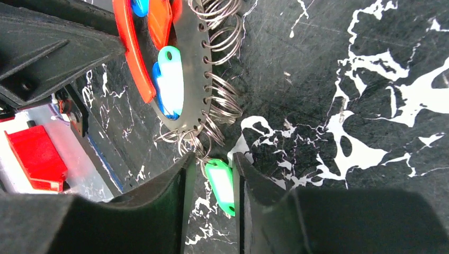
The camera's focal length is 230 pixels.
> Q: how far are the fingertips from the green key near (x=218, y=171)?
Estimated at 1.6 cm.
